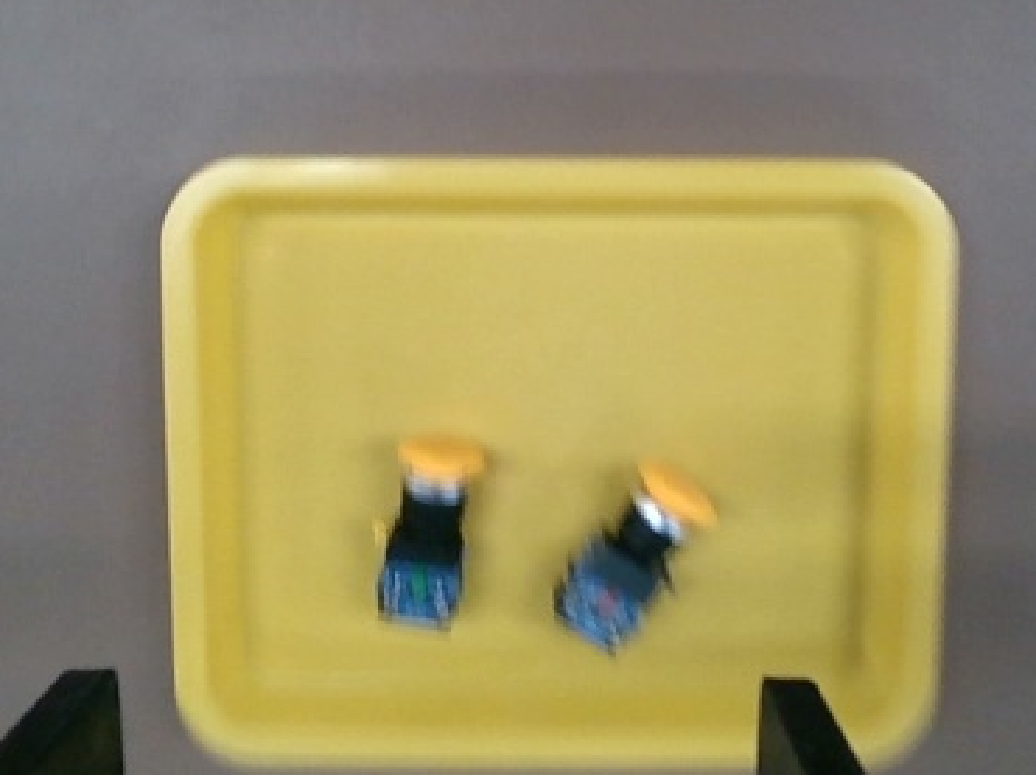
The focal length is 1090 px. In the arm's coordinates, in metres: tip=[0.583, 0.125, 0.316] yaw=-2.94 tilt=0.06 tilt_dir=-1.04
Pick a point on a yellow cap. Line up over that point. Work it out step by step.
Yellow cap: pixel (670, 488)
Spot straight below the gripper: (507, 396)
Gap right in the picture ≈ 0.071 m
Gap up in the picture ≈ -0.039 m
Picture right, in the arm's axes = (cos(yaw), sin(yaw)) = (cos(-2.94), sin(-2.94)) = (-0.980, -0.200)
Picture up, in the arm's axes = (-sin(yaw), cos(yaw)) = (0.200, -0.980)
Move = gap right * picture right + gap up * picture up = 0.071 * (-0.980, -0.200) + (-0.039) * (0.200, -0.980) = (-0.077, 0.024) m
Target = tip + move = (0.583, 0.125) + (-0.077, 0.024) = (0.506, 0.149) m
Distance to move = sqrt((-0.077)^2 + 0.024^2) = 0.081 m
Lined up before the move (within 0.02 m)? 0.081 >= 0.02, so no
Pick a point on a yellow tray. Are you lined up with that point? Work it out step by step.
Yellow tray: pixel (737, 320)
Spot straight below the gripper: (507, 396)
Gap right in the picture ≈ 0.103 m
Gap up in the picture ≈ 0.033 m
Picture right, in the arm's axes = (cos(yaw), sin(yaw)) = (cos(-2.94), sin(-2.94)) = (-0.980, -0.200)
Picture up, in the arm's axes = (-sin(yaw), cos(yaw)) = (0.200, -0.980)
Move = gap right * picture right + gap up * picture up = 0.103 * (-0.980, -0.200) + 0.033 * (0.200, -0.980) = (-0.094, -0.053) m
Target = tip + move = (0.583, 0.125) + (-0.094, -0.053) = (0.489, 0.072) m
Distance to move = sqrt((-0.094)^2 + (-0.053)^2) = 0.108 m
Lined up (within 0.02 m)? 0.108 >= 0.02, so no
